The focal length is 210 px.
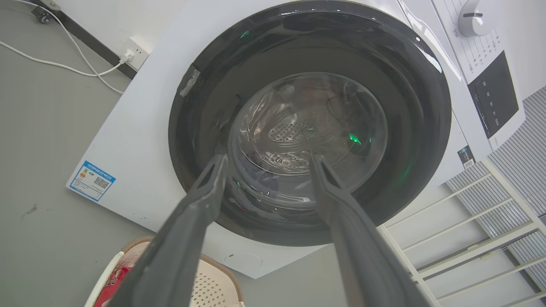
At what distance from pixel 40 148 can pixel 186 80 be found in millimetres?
513

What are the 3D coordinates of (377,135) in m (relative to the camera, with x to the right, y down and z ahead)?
(0.203, -0.023, 0.401)

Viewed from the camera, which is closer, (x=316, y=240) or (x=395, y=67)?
(x=395, y=67)

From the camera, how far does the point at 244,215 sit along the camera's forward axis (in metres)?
0.473

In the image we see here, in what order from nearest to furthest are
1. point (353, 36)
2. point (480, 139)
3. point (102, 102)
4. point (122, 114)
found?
point (353, 36) < point (122, 114) < point (480, 139) < point (102, 102)

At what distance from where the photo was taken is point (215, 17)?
0.290 meters

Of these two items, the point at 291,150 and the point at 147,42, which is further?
the point at 147,42

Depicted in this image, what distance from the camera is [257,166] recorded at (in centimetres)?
48.7

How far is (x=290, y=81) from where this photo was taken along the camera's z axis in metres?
0.366

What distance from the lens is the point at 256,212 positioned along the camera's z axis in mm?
478

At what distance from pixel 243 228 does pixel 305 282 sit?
630 millimetres

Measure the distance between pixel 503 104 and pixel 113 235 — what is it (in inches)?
38.48

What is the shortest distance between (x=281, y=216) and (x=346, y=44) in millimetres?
375

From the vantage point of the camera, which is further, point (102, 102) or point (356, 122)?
point (102, 102)

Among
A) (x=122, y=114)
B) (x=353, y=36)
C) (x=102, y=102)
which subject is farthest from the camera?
(x=102, y=102)

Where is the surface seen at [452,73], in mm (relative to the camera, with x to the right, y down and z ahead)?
(349, -143, 390)

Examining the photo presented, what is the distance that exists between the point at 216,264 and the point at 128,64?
89.1 centimetres

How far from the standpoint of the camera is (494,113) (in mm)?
453

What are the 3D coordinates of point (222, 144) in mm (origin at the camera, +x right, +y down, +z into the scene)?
(-94, -5, 397)

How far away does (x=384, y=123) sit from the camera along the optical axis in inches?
14.92

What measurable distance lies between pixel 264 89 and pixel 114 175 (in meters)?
0.378

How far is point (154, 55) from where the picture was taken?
1.039 ft

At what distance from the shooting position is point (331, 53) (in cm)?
30.9
